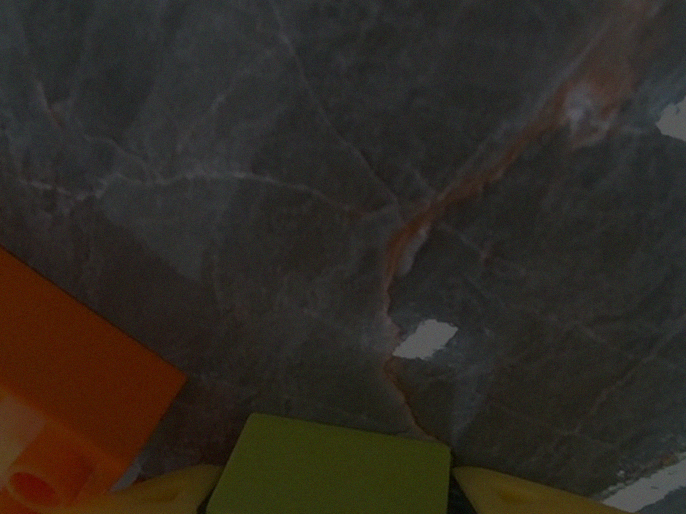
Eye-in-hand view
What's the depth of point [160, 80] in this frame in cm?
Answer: 6.6 cm
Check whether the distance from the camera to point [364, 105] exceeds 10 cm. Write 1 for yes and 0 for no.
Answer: 0
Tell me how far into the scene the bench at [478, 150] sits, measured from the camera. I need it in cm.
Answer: 6.2 cm
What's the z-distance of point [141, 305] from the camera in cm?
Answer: 8.4 cm
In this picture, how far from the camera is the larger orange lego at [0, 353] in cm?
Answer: 7.3 cm
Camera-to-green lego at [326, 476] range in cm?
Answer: 7.8 cm
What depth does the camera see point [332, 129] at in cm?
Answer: 6.5 cm
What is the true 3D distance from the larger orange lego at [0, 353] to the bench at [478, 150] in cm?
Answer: 6.5 cm
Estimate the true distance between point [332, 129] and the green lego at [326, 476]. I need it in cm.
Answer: 4.7 cm
